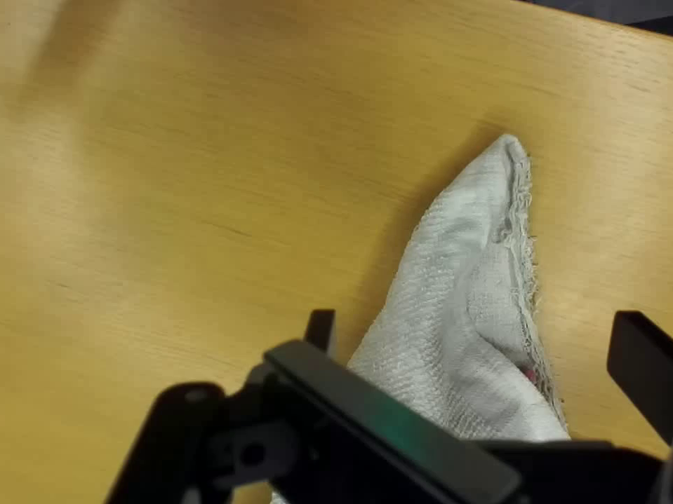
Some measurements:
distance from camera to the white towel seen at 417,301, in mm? 347 mm
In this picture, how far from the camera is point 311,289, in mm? 412 mm
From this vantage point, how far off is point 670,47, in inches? 11.9 in
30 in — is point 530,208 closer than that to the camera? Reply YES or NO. YES
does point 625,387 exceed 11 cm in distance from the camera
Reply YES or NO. YES
